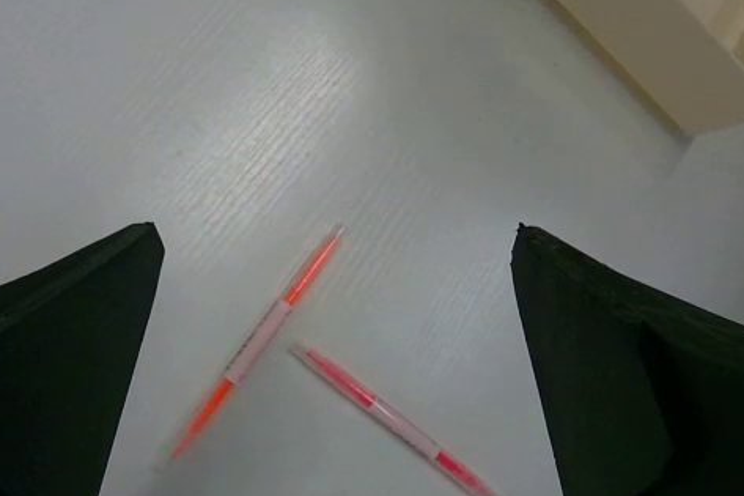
(1) How far should the end effector advance along its axis to be level with the red pen at x=315, y=359 in centimetres? Roughly is fine.
Solution: 5 cm
(2) Is the gripper to the left of the red pen at x=315, y=359 in the image?
Solution: no
